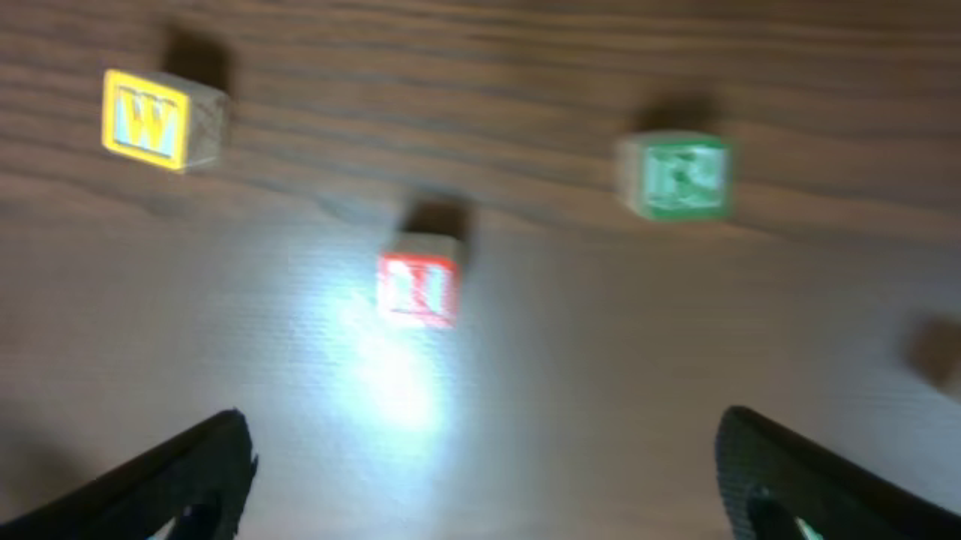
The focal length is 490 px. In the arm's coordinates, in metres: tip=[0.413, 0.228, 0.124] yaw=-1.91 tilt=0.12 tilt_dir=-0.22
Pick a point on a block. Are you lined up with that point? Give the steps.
Block: at (165, 111)
Spot straight below the gripper: (482, 252)
Gap right in the image ≈ -0.117 m
Gap up in the image ≈ 0.063 m
Image right, in the arm's axes = (cos(yaw), sin(yaw)) = (cos(-1.91), sin(-1.91)) = (-0.333, -0.943)
Image up, in the arm's axes = (-sin(yaw), cos(yaw)) = (0.943, -0.333)
Move = gap right × image right + gap up × image up = -0.117 × (-0.333, -0.943) + 0.063 × (0.943, -0.333) = (0.098, 0.089) m
New position = tip + move = (0.413, 0.228) + (0.098, 0.089) = (0.511, 0.317) m
Length of the move = √(0.098² + 0.089²) = 0.132 m
Lined up (within 0.02 m)? 0.132 ≥ 0.02, so no
